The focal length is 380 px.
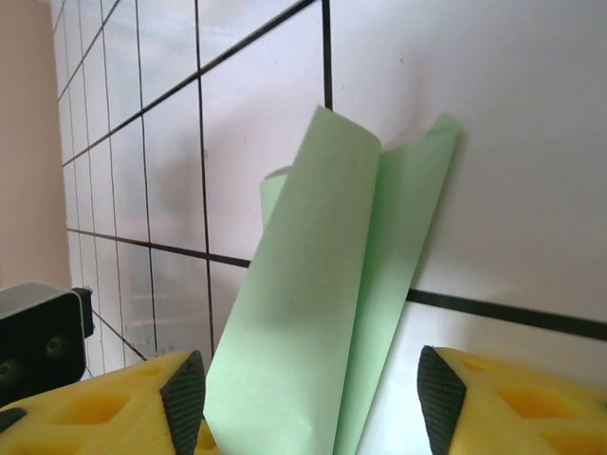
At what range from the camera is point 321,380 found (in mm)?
110

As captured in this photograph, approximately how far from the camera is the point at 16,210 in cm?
60.0

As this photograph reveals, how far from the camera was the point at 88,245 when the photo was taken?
0.47 metres

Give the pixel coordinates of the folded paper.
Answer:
(322, 312)

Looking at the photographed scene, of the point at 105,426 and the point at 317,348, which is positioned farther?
the point at 317,348

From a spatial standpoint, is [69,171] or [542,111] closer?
[542,111]

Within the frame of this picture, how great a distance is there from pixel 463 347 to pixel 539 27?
0.08m

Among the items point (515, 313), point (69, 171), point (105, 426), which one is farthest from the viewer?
point (69, 171)

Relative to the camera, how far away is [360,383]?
0.400 ft

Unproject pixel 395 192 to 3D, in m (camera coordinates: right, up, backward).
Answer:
(0.027, 0.011, -0.109)

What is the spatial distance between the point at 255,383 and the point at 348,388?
0.108ft

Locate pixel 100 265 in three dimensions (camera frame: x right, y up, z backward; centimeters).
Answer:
(-23.2, -3.9, -42.5)

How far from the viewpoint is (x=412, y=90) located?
0.10 m

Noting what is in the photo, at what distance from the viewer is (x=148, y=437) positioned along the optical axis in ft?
0.21

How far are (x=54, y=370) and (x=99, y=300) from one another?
0.33 metres

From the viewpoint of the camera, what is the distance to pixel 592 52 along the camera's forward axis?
7.2cm

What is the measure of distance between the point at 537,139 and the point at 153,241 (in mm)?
258

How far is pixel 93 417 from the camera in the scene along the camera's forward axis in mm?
72
